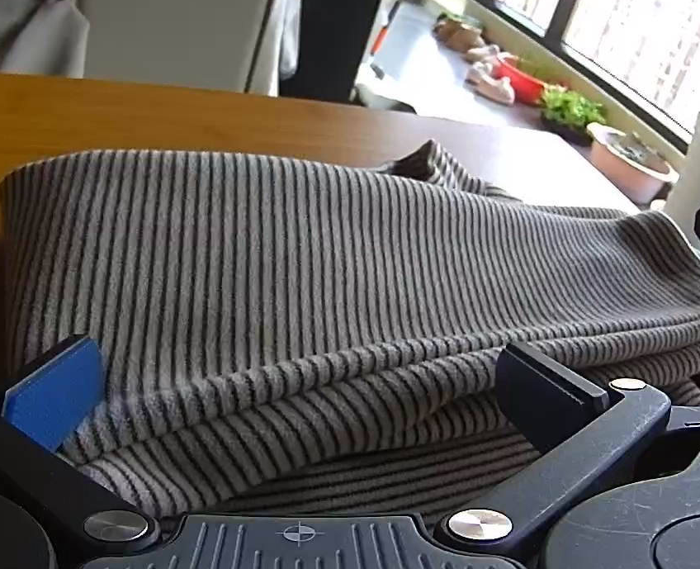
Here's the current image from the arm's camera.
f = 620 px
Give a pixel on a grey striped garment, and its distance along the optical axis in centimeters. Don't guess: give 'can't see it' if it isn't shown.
295,279, 16.7cm
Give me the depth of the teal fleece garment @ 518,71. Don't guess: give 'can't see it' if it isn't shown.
can't see it
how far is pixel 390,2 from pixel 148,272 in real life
Around 158.0cm.
